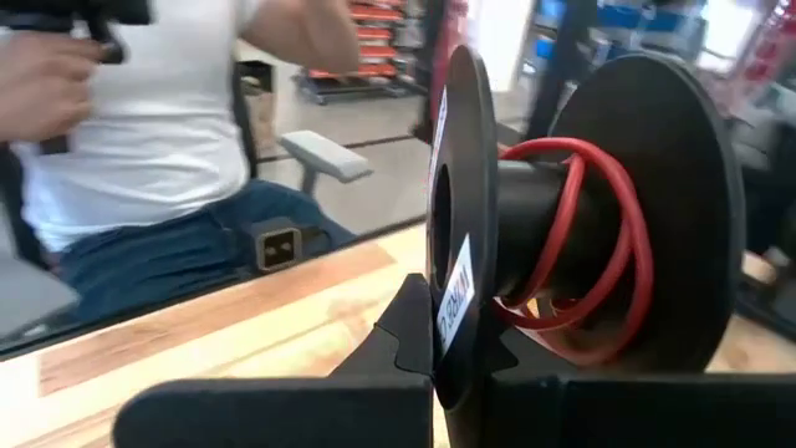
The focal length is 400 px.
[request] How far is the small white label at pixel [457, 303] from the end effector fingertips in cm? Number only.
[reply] 3.1
